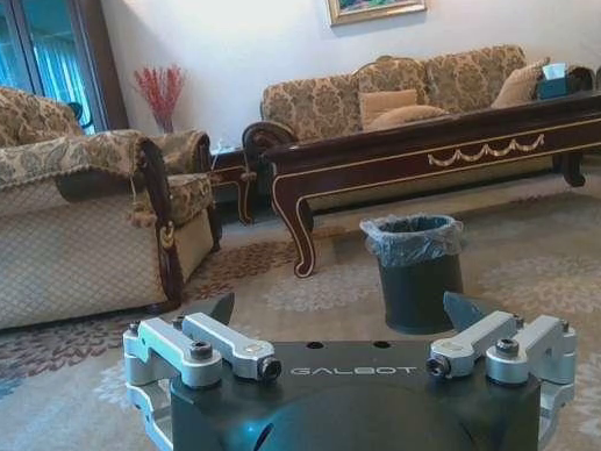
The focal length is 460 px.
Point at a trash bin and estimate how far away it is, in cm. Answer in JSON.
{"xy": [417, 248], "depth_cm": 113.7}
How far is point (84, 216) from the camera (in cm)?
157.7
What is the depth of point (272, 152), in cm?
165.8
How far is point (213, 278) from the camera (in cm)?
202.2
